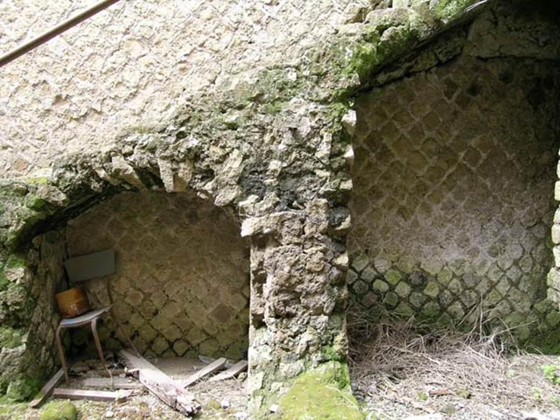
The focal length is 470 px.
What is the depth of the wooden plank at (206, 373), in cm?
349.8
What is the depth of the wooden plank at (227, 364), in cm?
370.3
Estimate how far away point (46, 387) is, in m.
3.287
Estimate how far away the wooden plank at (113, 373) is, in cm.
354.9
